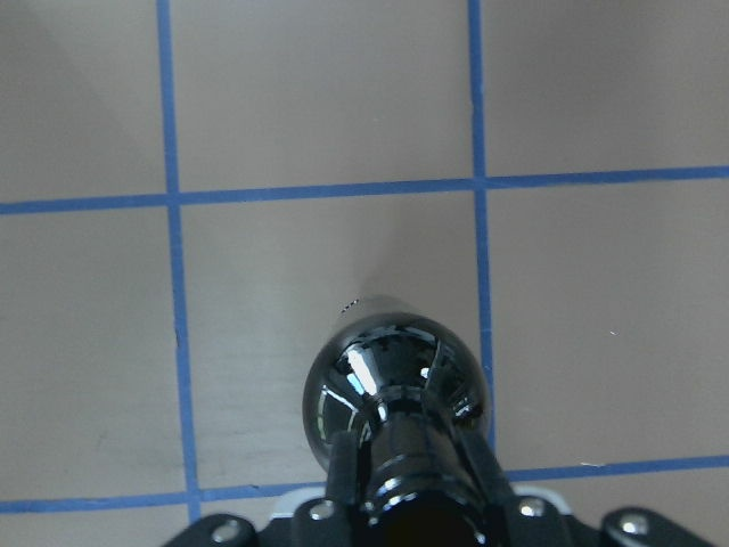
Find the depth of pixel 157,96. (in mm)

Somewhere near 409 mm.

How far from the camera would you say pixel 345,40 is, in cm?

Approximately 41.0 cm.

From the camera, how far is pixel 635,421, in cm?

It's about 43.1 cm away.

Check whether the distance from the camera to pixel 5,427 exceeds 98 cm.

nope

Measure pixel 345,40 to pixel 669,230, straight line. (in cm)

approx 29.8 cm

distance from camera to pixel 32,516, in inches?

That's 16.7 in.

